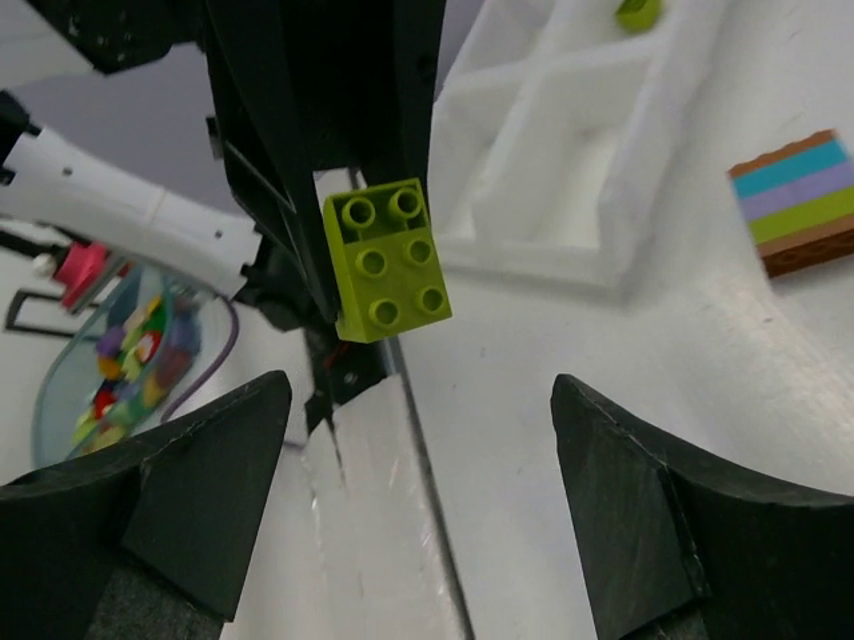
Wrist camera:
Q1. Which answer, right or left, is the mistaken side of the gripper where the lime green brick near (834, 206) sits in the camera view?
[A] right
[B] left
A1. B

Q2. Would the lime green brick near (834, 206) mostly fit inside a crop of the image's right half?
[A] no
[B] yes
A2. B

